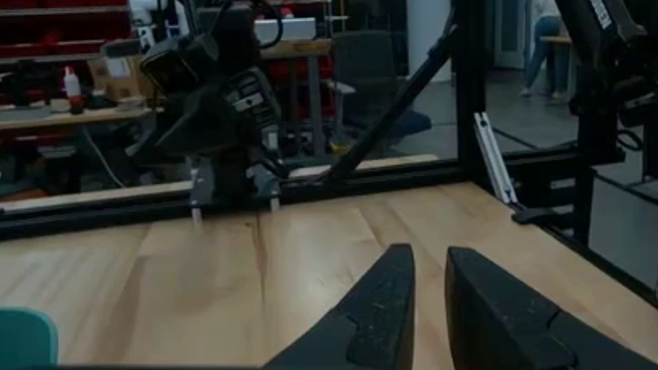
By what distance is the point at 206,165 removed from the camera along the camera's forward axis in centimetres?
83.5

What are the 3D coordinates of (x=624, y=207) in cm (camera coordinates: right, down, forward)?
(165.6, 12.8, 275.9)

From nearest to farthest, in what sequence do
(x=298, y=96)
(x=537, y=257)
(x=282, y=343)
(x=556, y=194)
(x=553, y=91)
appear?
(x=282, y=343) < (x=537, y=257) < (x=556, y=194) < (x=298, y=96) < (x=553, y=91)

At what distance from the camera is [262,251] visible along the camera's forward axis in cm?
62.7

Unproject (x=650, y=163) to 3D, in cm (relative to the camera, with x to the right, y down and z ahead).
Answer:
(200.5, -13.1, 304.8)

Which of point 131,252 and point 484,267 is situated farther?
point 131,252

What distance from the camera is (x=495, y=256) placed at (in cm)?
56.3

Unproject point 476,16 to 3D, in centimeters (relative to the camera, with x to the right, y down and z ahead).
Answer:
(21.3, -24.3, 73.4)

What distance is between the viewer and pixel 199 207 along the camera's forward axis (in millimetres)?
755

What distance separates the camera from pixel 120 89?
3.19 m

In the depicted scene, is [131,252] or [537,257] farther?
[131,252]

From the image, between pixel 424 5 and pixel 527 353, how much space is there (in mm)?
4991

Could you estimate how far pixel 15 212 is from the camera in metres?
0.80

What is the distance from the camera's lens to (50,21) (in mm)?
3649

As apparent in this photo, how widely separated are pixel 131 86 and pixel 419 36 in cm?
263.3

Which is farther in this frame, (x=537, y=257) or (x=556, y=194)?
(x=556, y=194)

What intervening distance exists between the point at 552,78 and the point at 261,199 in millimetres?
4413

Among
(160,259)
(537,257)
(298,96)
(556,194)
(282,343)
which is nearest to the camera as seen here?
(282,343)

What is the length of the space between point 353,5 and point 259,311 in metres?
4.52

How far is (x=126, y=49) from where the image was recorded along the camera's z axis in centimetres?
316.4

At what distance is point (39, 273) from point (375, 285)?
24.96 inches

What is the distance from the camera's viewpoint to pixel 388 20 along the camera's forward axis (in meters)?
4.71

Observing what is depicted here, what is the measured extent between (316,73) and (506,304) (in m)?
3.05
